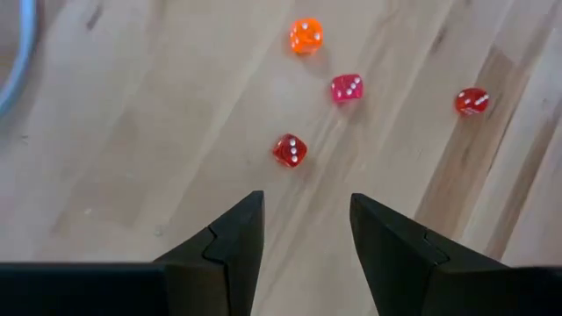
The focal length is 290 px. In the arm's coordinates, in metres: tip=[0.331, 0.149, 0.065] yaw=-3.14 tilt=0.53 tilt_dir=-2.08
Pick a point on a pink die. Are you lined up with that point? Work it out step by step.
Pink die: at (347, 88)
Where the gripper would land: (275, 204)
Error right in the picture ≈ 0.036 m
Error up in the picture ≈ 0.065 m
Picture right, in the arm's axes = (cos(yaw), sin(yaw)) = (cos(-3.14), sin(-3.14)) = (-1.000, -0.002)
Picture up, in the arm's axes = (-sin(yaw), cos(yaw)) = (0.002, -1.000)
Move = error right × picture right + error up × picture up = 0.036 × (-1.000, -0.002) + 0.065 × (0.002, -1.000) = (-0.036, -0.065) m
Goal = tip + move = (0.331, 0.149) + (-0.036, -0.065) = (0.295, 0.084) m
Length of the move = √((-0.036)² + (-0.065)²) = 0.074 m
Lined up (within 0.02 m)? 0.074 ≥ 0.02, so no
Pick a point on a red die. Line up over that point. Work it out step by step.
Red die: at (290, 149)
Where the gripper would land: (275, 204)
Error right in the picture ≈ 0.004 m
Error up in the picture ≈ 0.029 m
Picture right, in the arm's axes = (cos(yaw), sin(yaw)) = (cos(-3.14), sin(-3.14)) = (-1.000, -0.002)
Picture up, in the arm's axes = (-sin(yaw), cos(yaw)) = (0.002, -1.000)
Move = error right × picture right + error up × picture up = 0.004 × (-1.000, -0.002) + 0.029 × (0.002, -1.000) = (-0.004, -0.029) m
Goal = tip + move = (0.331, 0.149) + (-0.004, -0.029) = (0.327, 0.120) m
Length of the move = √((-0.004)² + (-0.029)²) = 0.029 m
Lined up before moving (within 0.02 m)? 0.029 ≥ 0.02, so no
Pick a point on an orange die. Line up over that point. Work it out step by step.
Orange die: at (306, 38)
Where the gripper would land: (275, 204)
Error right in the picture ≈ 0.011 m
Error up in the picture ≈ 0.089 m
Picture right, in the arm's axes = (cos(yaw), sin(yaw)) = (cos(-3.14), sin(-3.14)) = (-1.000, -0.002)
Picture up, in the arm's axes = (-sin(yaw), cos(yaw)) = (0.002, -1.000)
Move = error right × picture right + error up × picture up = 0.011 × (-1.000, -0.002) + 0.089 × (0.002, -1.000) = (-0.011, -0.089) m
Goal = tip + move = (0.331, 0.149) + (-0.011, -0.089) = (0.320, 0.060) m
Length of the move = √((-0.011)² + (-0.089)²) = 0.090 m
Lined up before moving (within 0.02 m)? 0.090 ≥ 0.02, so no
